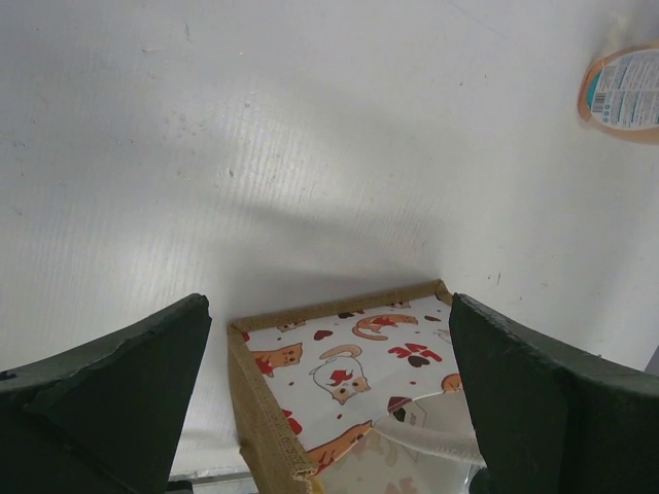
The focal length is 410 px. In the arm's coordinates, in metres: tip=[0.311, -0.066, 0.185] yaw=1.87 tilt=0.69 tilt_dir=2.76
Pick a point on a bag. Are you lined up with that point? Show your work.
Bag: pixel (321, 373)
Where the gripper would land if lowered straight down: (226, 203)
Offset right in the picture ≈ 0.037 m
Offset up in the picture ≈ -0.104 m
Picture right, in the arm's axes = (cos(yaw), sin(yaw)) = (cos(1.87), sin(1.87)) = (-0.295, 0.956)
Picture up, in the arm's axes = (-sin(yaw), cos(yaw)) = (-0.956, -0.295)
Move = offset right × picture right + offset up × picture up = 0.037 × (-0.295, 0.956) + (-0.104) × (-0.956, -0.295) = (0.089, 0.066) m
Goal = tip + move = (0.311, -0.066) + (0.089, 0.066) = (0.400, 0.000) m
Length of the move = √(0.089² + 0.066²) = 0.111 m
Lined up (within 0.02 m)? 0.111 ≥ 0.02, so no
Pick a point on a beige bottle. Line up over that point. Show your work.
Beige bottle: pixel (619, 95)
Where the gripper would land if lowered straight down: (226, 203)
Offset right in the picture ≈ 0.352 m
Offset up in the picture ≈ 0.073 m
Picture right, in the arm's axes = (cos(yaw), sin(yaw)) = (cos(1.87), sin(1.87)) = (-0.295, 0.956)
Picture up, in the arm's axes = (-sin(yaw), cos(yaw)) = (-0.956, -0.295)
Move = offset right × picture right + offset up × picture up = 0.352 × (-0.295, 0.956) + 0.073 × (-0.956, -0.295) = (-0.174, 0.315) m
Goal = tip + move = (0.311, -0.066) + (-0.174, 0.315) = (0.137, 0.249) m
Length of the move = √((-0.174)² + 0.315²) = 0.360 m
Already lined up (within 0.02 m)? 0.360 ≥ 0.02, so no
